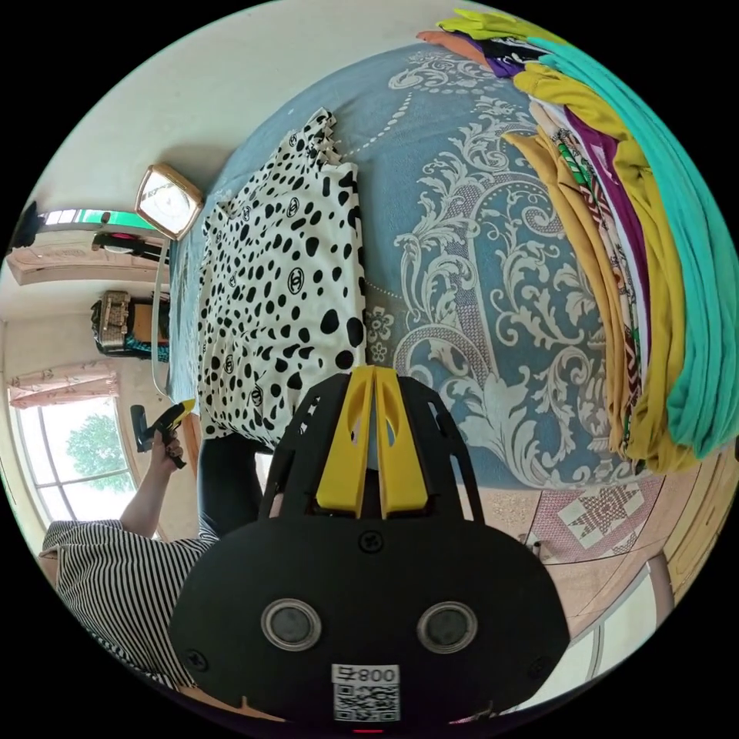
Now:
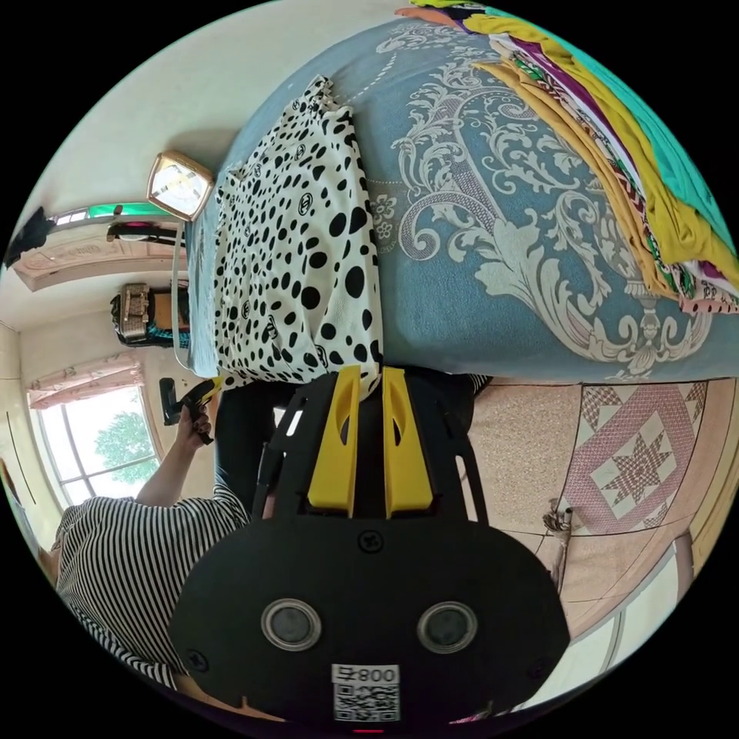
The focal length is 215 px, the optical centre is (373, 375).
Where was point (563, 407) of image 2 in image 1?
hidden
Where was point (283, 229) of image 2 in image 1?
[271, 301]
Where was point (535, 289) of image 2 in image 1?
[508, 446]
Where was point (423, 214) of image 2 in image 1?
[419, 347]
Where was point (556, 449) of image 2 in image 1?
[523, 493]
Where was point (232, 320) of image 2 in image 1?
[215, 370]
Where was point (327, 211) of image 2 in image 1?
[319, 301]
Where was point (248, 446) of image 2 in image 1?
[233, 497]
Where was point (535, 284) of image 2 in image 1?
[509, 442]
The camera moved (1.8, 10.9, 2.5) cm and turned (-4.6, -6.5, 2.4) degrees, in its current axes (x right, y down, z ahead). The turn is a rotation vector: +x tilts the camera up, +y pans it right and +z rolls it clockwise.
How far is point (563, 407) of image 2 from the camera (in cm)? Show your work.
In image 1: hidden, so can't triangulate
Depth: about 52.2 cm
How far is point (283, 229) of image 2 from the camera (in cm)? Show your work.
In image 1: (271, 301)
Lens distortion: too large to triangulate
Depth: about 29.9 cm
